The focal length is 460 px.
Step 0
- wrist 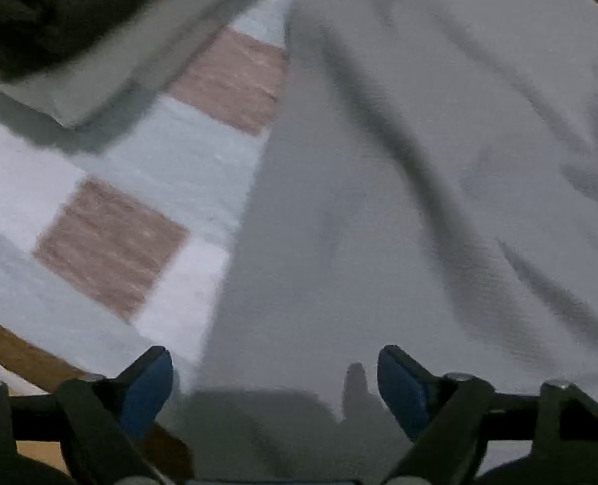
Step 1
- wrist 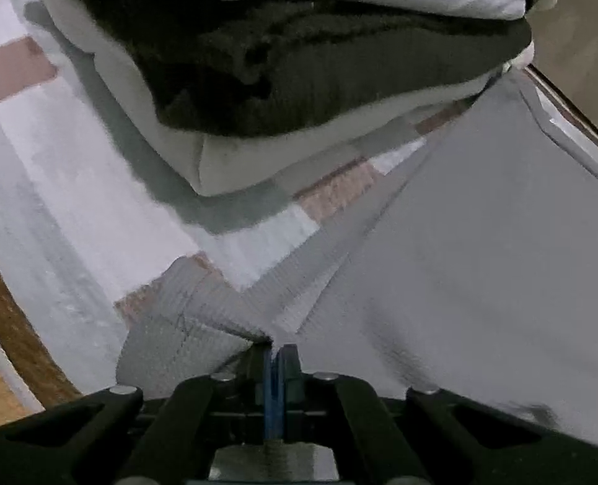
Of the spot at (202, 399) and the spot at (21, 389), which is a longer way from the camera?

spot at (21, 389)

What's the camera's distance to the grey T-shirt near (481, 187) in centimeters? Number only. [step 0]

25.5

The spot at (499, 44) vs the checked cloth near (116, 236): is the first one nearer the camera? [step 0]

No.

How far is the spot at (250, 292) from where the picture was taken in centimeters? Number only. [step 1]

22.9

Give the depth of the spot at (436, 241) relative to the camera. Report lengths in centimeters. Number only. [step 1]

28.3

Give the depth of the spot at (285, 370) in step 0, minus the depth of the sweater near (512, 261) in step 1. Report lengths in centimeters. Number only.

-8.8

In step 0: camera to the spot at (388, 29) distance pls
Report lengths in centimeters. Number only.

29.3

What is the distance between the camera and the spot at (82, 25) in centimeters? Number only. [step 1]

24.2

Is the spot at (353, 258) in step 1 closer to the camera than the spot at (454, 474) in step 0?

No.

